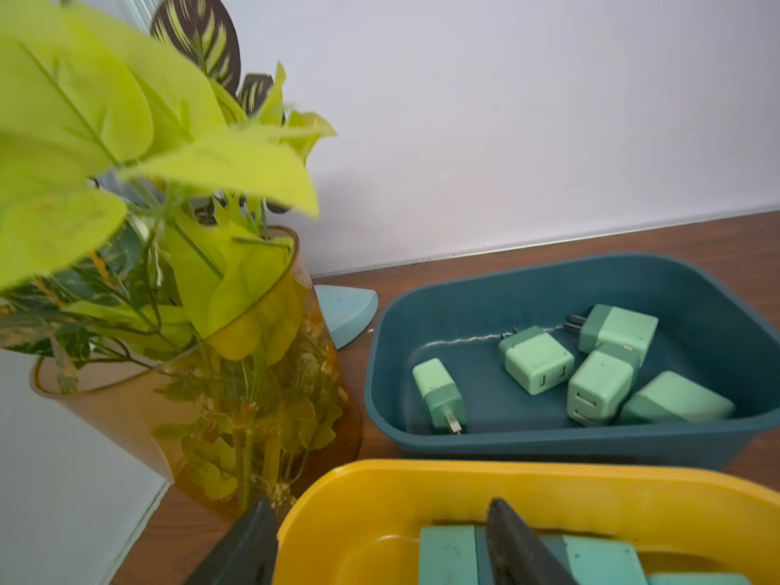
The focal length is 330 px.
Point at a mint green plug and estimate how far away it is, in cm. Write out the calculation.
Location: (535, 358)
Endpoints: (515, 379), (555, 339)
Apparent size = sqrt((555 - 515)^2 + (379 - 339)^2) = 57 px
Physical size ≈ 4.6 cm
Distance = focal length * physical size / apparent size = 330 * 4.6 / 57 = 26.6 cm
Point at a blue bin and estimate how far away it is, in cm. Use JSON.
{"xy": [717, 342], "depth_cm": 21.5}
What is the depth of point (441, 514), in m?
0.207
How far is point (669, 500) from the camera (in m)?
0.158
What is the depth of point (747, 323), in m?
0.194
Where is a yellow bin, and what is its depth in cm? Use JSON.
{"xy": [697, 520], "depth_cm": 15.8}
